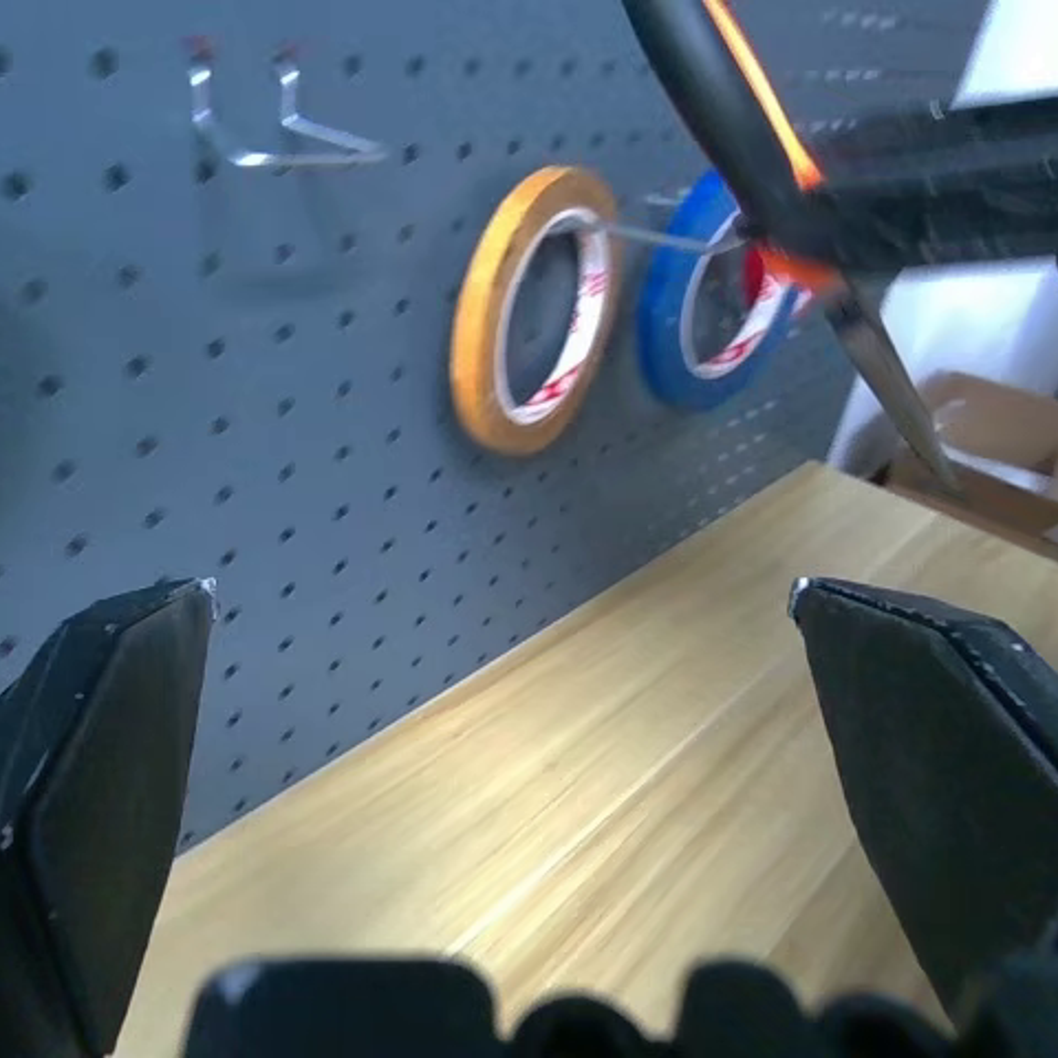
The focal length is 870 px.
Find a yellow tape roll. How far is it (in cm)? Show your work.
Location: (556, 199)
Edges: (496, 451), (576, 169)
Size in pixels = √((576 - 496)² + (451 - 169)²) = 293 px
Real size ≈ 10.3 cm
Depth = focal length × real size / size in pixels = 870 × 10.3 / 293 = 30.6 cm
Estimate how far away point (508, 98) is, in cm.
28.3
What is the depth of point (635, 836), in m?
0.363
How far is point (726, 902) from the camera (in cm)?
34.1
